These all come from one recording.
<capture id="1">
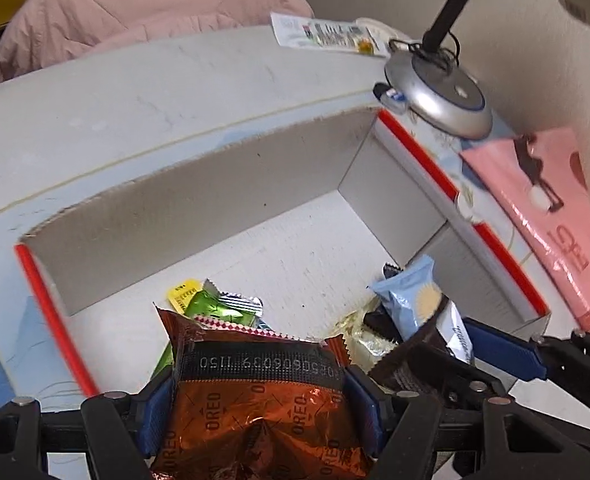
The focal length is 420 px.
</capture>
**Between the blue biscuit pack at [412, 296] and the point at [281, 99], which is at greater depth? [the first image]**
the point at [281, 99]

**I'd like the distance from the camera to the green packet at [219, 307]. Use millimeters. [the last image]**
about 273 millimeters

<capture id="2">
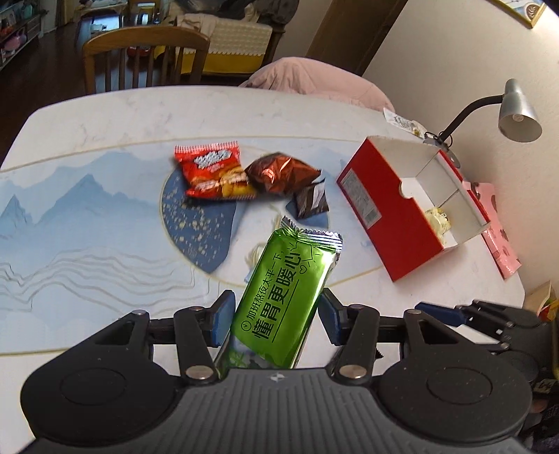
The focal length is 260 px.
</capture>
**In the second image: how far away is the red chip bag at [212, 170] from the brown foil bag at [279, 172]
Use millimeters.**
about 91 millimeters

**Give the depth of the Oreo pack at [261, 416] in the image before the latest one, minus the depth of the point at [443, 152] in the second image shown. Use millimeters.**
-388 millimeters

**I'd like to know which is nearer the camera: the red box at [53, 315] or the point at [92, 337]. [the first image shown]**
the red box at [53, 315]

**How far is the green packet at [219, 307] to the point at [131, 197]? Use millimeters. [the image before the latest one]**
about 95 millimeters

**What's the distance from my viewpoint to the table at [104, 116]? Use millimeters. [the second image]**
about 367 millimeters

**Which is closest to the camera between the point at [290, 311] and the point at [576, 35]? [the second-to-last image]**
the point at [290, 311]

